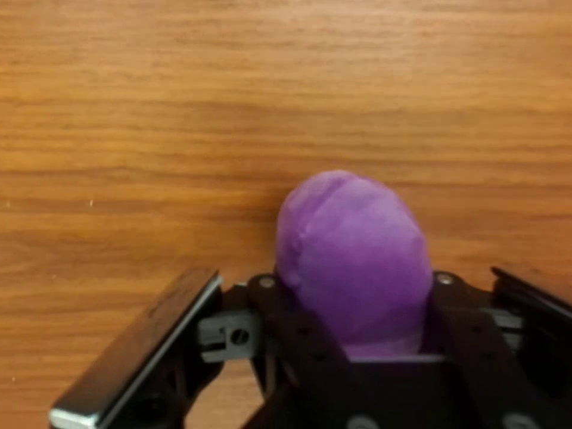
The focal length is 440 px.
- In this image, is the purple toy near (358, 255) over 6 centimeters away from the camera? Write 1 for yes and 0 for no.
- 1
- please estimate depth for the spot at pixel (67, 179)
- It's about 17.1 centimeters away.
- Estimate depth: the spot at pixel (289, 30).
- Looks like 16.7 centimeters.
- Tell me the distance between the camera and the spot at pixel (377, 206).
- That's 12.8 centimeters.
